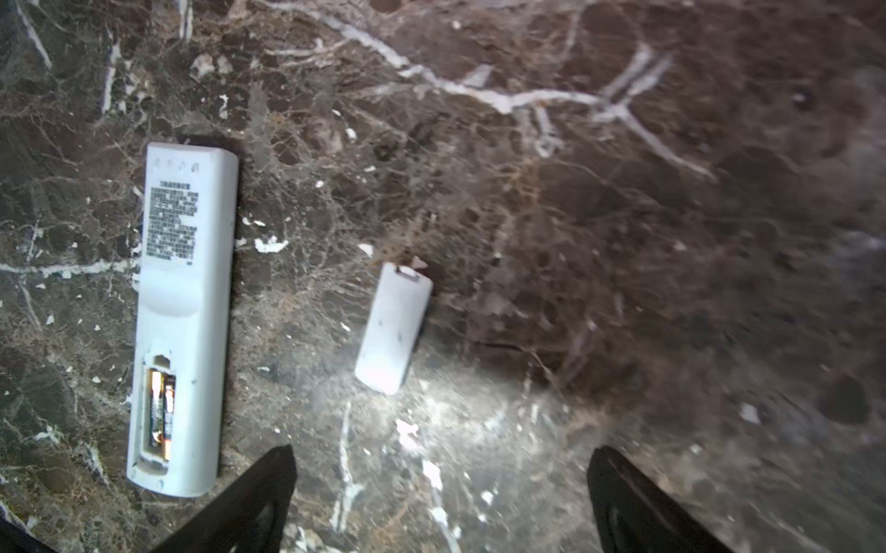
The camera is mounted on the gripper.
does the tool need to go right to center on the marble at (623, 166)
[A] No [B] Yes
B
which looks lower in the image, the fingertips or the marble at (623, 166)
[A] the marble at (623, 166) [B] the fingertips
B
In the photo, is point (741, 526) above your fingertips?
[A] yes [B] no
B
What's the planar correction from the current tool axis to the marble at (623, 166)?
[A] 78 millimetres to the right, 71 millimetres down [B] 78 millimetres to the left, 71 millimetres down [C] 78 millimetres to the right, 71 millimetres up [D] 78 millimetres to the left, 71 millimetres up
C
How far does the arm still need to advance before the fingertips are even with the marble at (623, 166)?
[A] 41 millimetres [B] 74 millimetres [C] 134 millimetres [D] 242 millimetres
B
